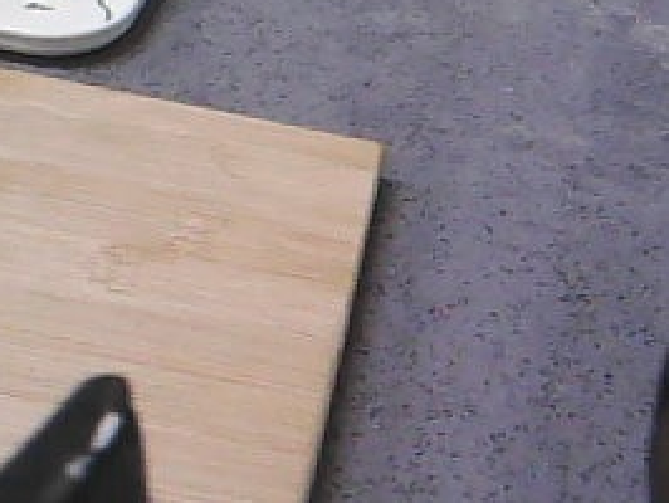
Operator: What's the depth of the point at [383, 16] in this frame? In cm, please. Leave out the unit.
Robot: 56.9
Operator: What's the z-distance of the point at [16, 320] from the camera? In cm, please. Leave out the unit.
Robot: 34.0
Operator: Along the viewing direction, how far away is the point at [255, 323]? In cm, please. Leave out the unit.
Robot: 35.2
